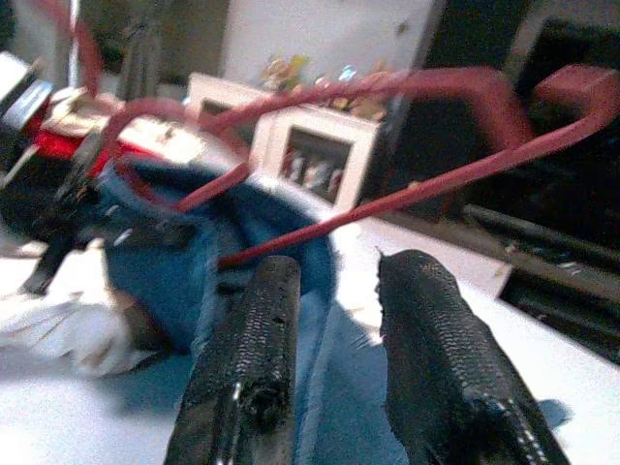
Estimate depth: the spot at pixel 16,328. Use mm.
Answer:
Somewhere near 335 millimetres.
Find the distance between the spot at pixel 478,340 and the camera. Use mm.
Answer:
It's roughly 62 millimetres from the lens.
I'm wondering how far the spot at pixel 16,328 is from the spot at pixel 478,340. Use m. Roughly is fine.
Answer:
I'd say 0.40 metres.
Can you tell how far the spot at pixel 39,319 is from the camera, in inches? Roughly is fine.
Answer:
14 inches.
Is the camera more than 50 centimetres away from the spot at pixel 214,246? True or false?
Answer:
False.
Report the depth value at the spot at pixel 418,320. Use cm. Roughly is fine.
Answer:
It's about 7 centimetres away.
